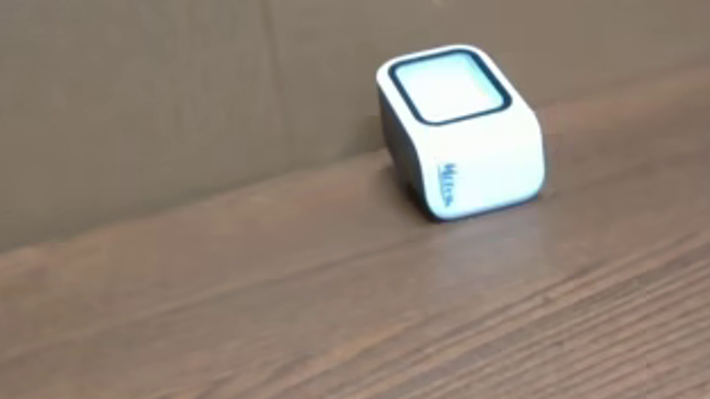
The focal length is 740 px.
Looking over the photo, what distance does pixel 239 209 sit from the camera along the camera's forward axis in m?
0.597

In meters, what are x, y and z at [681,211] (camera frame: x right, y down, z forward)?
(0.214, 0.009, 0.506)

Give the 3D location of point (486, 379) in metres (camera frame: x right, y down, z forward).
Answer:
(0.066, 0.092, 0.378)

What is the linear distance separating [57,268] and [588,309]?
1.251ft

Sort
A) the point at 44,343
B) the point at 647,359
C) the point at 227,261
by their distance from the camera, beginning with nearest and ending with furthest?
the point at 647,359, the point at 44,343, the point at 227,261

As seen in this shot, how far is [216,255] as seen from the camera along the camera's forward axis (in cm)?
53.4

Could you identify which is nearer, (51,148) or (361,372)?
(361,372)

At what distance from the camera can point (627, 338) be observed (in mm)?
393

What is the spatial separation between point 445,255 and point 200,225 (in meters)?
0.203

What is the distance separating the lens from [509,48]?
2.265ft

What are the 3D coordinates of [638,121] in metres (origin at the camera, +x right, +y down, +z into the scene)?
(0.236, -0.064, 0.648)

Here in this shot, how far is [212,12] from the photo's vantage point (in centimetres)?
59.4

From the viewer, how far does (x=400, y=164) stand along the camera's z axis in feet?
1.888

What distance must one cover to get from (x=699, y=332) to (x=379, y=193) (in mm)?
263

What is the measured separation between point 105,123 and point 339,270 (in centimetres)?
24.6

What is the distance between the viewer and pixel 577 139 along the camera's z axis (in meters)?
0.632

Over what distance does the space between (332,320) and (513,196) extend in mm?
176

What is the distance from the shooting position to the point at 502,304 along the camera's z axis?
434 mm

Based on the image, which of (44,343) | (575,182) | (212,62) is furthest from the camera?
(212,62)

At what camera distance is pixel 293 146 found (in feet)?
2.147

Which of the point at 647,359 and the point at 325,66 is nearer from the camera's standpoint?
the point at 647,359

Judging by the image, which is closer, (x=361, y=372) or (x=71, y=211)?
(x=361, y=372)

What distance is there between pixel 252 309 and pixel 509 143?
0.210 meters
